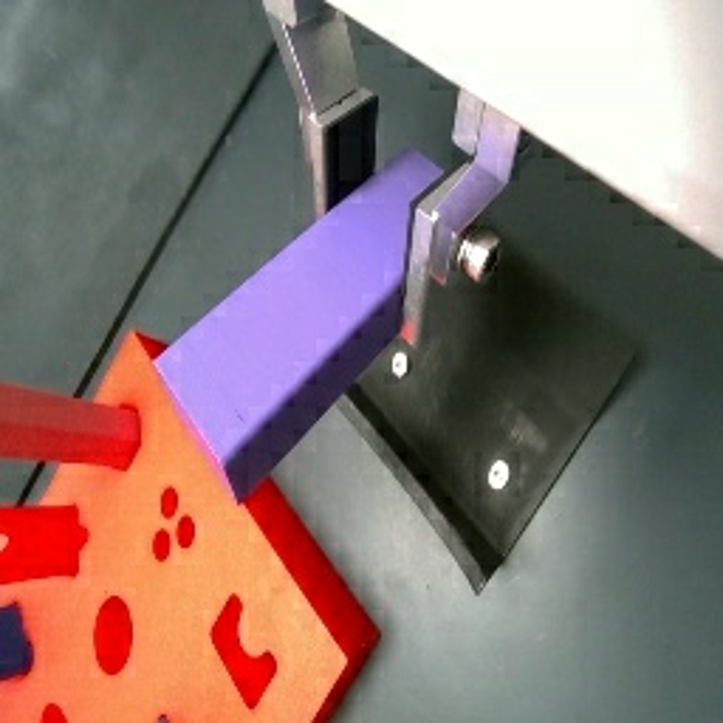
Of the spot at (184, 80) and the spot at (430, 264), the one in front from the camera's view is the spot at (430, 264).
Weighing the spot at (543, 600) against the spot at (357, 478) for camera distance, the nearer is the spot at (543, 600).
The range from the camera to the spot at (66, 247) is 36.8 cm.
